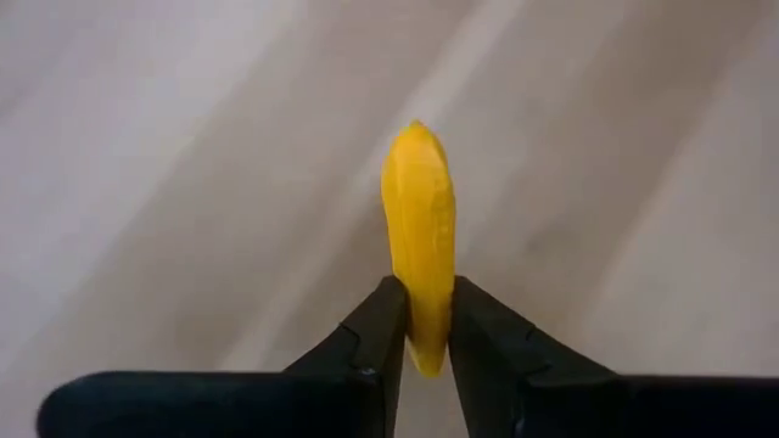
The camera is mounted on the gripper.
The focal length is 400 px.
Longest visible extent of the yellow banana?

61 mm

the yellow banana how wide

16 mm

